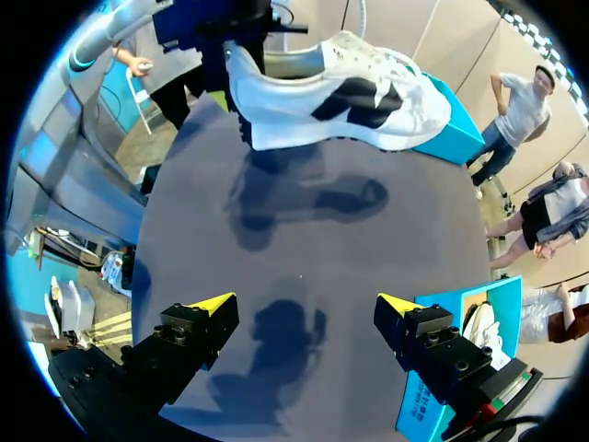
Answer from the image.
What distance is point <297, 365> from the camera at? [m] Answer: Close to 0.30 metres.
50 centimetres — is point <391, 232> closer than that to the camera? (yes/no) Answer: Yes.
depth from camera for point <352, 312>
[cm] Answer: Maybe 34 centimetres.
